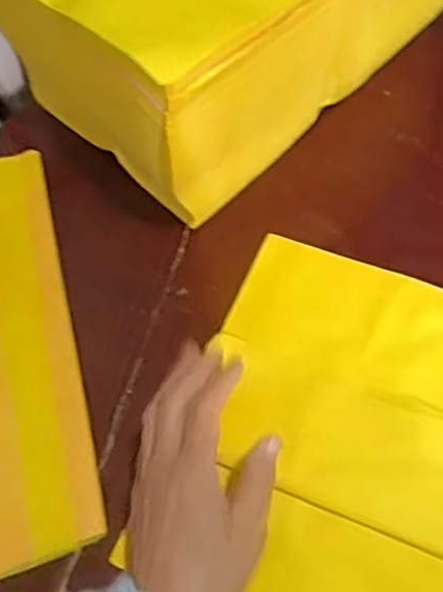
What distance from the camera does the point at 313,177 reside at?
595 mm

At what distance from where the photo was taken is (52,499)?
466 mm

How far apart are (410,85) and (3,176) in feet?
1.332

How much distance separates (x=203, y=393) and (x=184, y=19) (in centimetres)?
25.1

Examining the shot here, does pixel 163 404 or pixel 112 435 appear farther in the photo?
pixel 112 435

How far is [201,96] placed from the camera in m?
0.434

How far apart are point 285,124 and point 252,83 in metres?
0.107

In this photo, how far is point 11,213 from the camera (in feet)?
1.937

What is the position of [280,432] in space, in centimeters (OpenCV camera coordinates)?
(4.1, 9.2, 45.8)

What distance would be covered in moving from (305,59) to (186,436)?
0.297m

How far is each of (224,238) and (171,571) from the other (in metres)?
0.286

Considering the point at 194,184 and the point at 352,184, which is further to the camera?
the point at 352,184

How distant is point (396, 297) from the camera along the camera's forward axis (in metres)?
0.509

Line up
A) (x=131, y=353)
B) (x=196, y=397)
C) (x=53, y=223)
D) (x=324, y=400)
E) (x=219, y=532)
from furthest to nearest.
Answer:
1. (x=53, y=223)
2. (x=131, y=353)
3. (x=324, y=400)
4. (x=196, y=397)
5. (x=219, y=532)

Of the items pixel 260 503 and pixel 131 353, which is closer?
pixel 260 503

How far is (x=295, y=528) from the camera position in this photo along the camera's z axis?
442 millimetres

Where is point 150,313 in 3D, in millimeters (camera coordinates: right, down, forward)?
(-57, 13, 541)

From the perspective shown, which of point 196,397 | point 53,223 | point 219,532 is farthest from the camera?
point 53,223

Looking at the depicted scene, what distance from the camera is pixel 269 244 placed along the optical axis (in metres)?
0.543

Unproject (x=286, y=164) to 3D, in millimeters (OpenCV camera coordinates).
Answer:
(62, -124, 600)

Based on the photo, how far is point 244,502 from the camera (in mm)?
394

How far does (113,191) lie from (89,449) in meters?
0.237

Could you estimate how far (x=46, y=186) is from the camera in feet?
2.011
